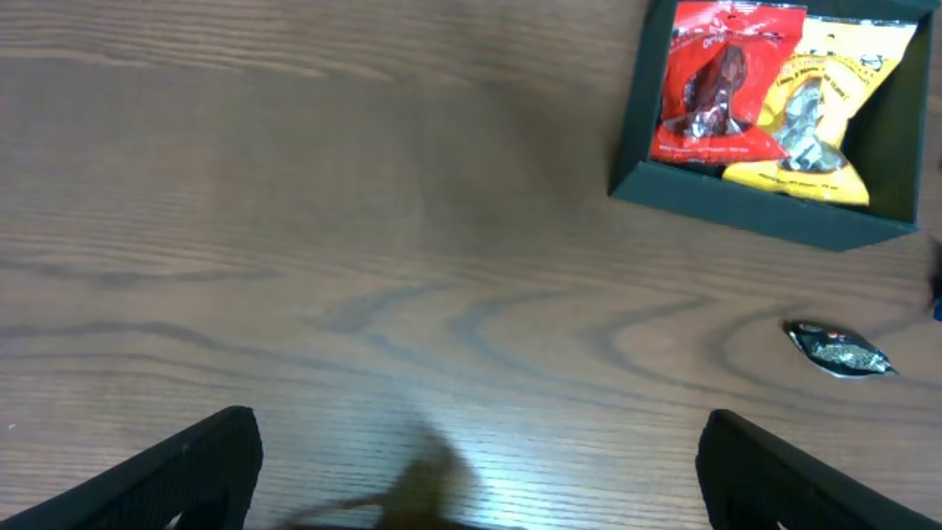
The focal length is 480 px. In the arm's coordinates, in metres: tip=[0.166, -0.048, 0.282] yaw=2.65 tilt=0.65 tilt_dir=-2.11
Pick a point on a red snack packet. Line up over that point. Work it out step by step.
Red snack packet: at (738, 37)
Going straight down, the gripper lands at: (461, 377)
Offset right in the image ≈ 0.212 m
Offset up in the image ≈ 0.260 m
Image right, in the arm's axes = (cos(yaw), sin(yaw)) = (cos(2.65), sin(2.65)) = (-0.882, 0.472)
Image up, in the arm's axes = (-sin(yaw), cos(yaw)) = (-0.472, -0.882)
Move = offset right · image right + offset up · image up = 0.212 · (-0.882, 0.472) + 0.260 · (-0.472, -0.882) = (-0.310, -0.129) m
Target = tip + move = (0.166, -0.048) + (-0.310, -0.129) = (-0.144, -0.177) m
Length of the move = √((-0.310)² + (-0.129)²) = 0.336 m
Lined up before the move (within 0.02 m)? 0.336 ≥ 0.02, so no
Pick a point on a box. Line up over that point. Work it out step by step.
Box: at (685, 190)
Going straight down, the gripper lands at: (461, 377)
Offset right in the image ≈ 0.165 m
Offset up in the image ≈ 0.138 m
Image right, in the arm's axes = (cos(yaw), sin(yaw)) = (cos(2.65), sin(2.65)) = (-0.882, 0.472)
Image up, in the arm's axes = (-sin(yaw), cos(yaw)) = (-0.472, -0.882)
Move = offset right · image right + offset up · image up = 0.165 · (-0.882, 0.472) + 0.138 · (-0.472, -0.882) = (-0.211, -0.044) m
Target = tip + move = (0.166, -0.048) + (-0.211, -0.044) = (-0.045, -0.092) m
Length of the move = √((-0.211)² + (-0.044)²) = 0.216 m
Lined up before the move (within 0.02 m)? 0.216 ≥ 0.02, so no
